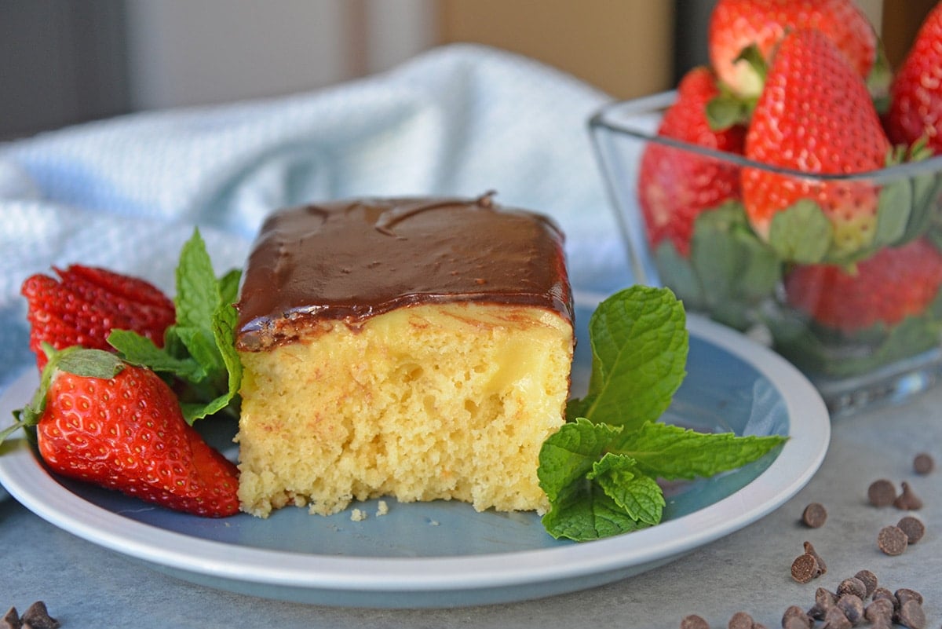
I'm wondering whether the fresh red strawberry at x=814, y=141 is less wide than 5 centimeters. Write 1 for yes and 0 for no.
1
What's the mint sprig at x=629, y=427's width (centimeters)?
approximately 5.2 centimeters
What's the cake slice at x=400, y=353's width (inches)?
approximately 2.7 inches
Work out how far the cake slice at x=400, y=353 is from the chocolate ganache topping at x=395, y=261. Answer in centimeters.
approximately 2.3 centimeters
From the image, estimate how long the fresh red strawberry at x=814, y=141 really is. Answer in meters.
approximately 0.051 meters
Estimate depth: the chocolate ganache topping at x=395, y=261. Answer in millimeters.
approximately 345 millimeters
